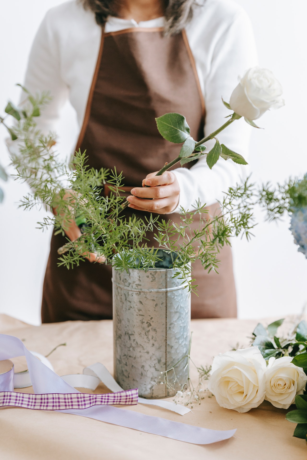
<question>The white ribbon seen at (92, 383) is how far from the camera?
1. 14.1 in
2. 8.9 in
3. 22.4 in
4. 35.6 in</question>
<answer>4. 35.6 in</answer>
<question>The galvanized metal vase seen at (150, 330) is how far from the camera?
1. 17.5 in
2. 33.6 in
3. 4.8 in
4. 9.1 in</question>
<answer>2. 33.6 in</answer>
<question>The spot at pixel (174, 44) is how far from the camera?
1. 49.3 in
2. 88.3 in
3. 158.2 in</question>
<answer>1. 49.3 in</answer>
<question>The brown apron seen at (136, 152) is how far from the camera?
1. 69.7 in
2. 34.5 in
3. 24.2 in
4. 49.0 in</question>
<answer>4. 49.0 in</answer>
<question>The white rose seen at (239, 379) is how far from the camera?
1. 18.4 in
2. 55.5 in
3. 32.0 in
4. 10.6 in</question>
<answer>3. 32.0 in</answer>
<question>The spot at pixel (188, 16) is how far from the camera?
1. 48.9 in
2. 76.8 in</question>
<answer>1. 48.9 in</answer>
